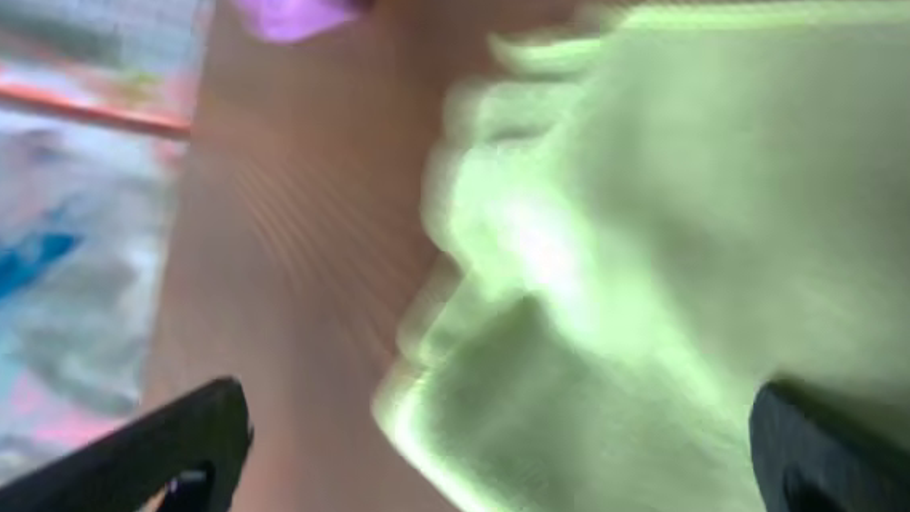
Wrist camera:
Operator: Estimate the distance between the fingertips and the lime-green cloth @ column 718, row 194. Answer in meters.
Robot: That's about 0.067 m.
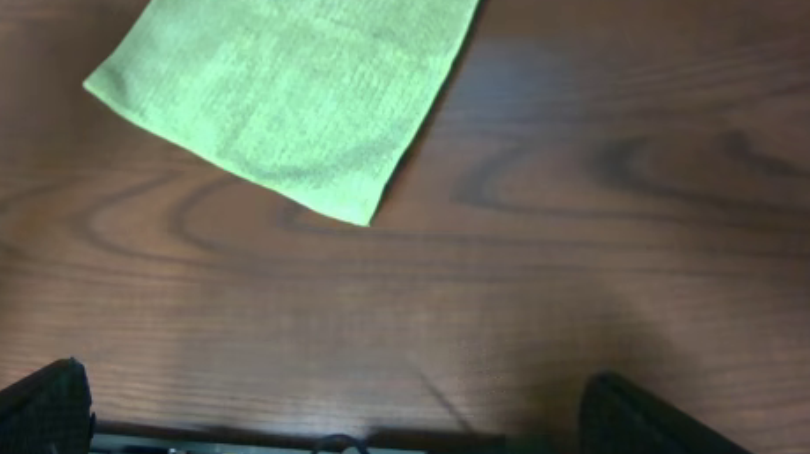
Operator: Estimate the distance between the fingertips and the lime-green cloth @ column 279, row 62. Answer in meters.
Robot: That's about 0.419 m.
